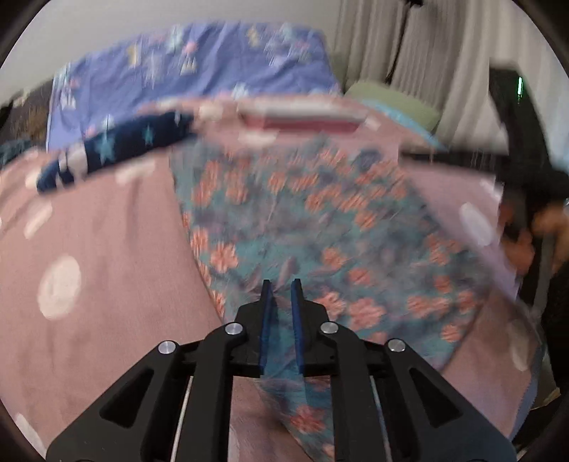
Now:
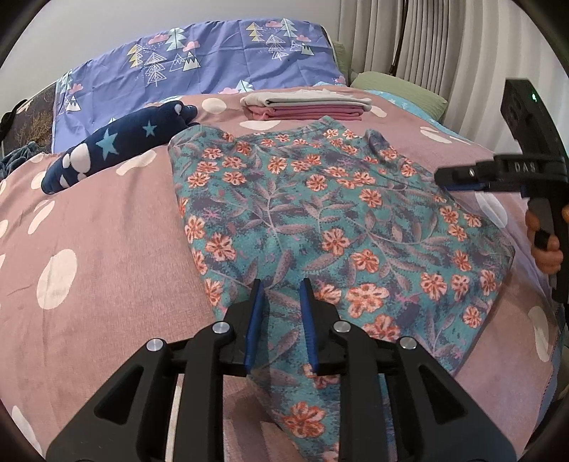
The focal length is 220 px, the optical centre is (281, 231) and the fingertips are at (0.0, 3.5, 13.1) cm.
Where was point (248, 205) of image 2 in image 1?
[250, 219]
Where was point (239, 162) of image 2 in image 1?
[240, 179]
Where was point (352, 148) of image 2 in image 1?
[347, 168]
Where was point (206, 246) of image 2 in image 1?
[210, 258]
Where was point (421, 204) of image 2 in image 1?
[409, 230]
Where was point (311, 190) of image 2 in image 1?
[309, 211]
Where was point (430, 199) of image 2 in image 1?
[416, 227]
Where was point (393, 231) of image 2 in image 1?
[385, 252]
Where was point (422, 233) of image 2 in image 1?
[410, 258]
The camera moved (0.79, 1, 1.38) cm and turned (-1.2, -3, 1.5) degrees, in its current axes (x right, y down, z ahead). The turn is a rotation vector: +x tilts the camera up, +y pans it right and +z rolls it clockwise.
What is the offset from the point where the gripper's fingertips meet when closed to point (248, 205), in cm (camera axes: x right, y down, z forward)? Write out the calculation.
Same point in image 1: (250, 219)
Lens distortion: small
Without the rotation = (250, 219) rotated by (1.2, 3, -1.5) degrees = (261, 215)
Parallax in x = 261 − 248 = 13 px
Pixels from centre = 261 − 281 = -20 px
Depth = (focal length × move right − pixels from centre × move ahead) ÷ parallax = (220 × 0.79 − (-20) × 1.38) ÷ 13 = (173.8 − (-27.6)) ÷ 13 = 201.4 ÷ 13 = 15.5 cm
Right of the camera = (x − centre x) × depth ÷ focal length = (248 − 281) × 15.5 ÷ 220 = -2.3 cm
Down from the camera = (y − centre y) × depth ÷ focal length = (205 − 231) × 15.5 ÷ 220 = -1.8 cm
Offset = (right, down, depth) − fingertips = (-2.3, -1.8, 15.5) − (0.0, 3.5, 13.1) = (-2.3, -5.3, 2.4) cm
Would the fingertips close on that exact spot? no
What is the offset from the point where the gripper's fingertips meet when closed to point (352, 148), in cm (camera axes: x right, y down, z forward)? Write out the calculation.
Same point in image 1: (347, 168)
Lens distortion: too large to triangulate
Depth by eye ≈ 22.0 cm
Right of the camera ≈ 7.8 cm
Down from the camera ≈ -9.1 cm
Offset = (right, down, depth) − fingertips = (7.8, -9.1, 22.0) − (0.0, 3.5, 13.1) = (7.8, -12.6, 8.9) cm
Would the fingertips close on that exact spot? no
